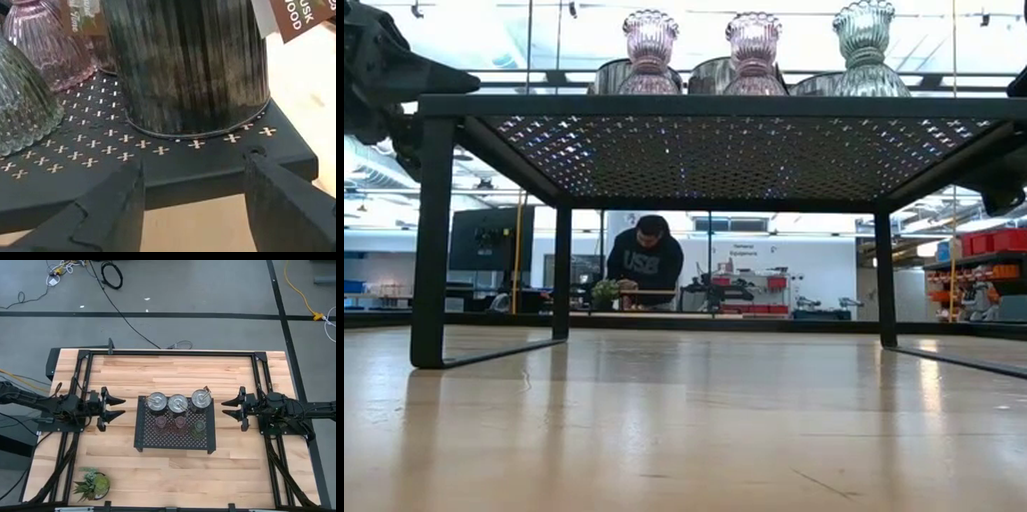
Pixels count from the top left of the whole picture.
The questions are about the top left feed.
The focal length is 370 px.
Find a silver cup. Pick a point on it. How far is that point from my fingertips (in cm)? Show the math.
Where the fingertips would meet: pixel (199, 170), depth ≈ 10.9 cm
Silver cup: pixel (183, 25), depth ≈ 15.0 cm
Ahead = object depth − fingertip depth = 15.0 − 10.9 = 4.1 cm
Right of the fingertips ≈ -0.3 cm
Down from the fingertips ≈ -5.2 cm
Distance = √(ahead² + right² + down²) = √(4.1² + (-0.3)² + (-5.2)²) = 6.6 cm
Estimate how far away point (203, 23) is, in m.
0.150
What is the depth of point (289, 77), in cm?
50.8
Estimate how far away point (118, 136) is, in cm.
17.8
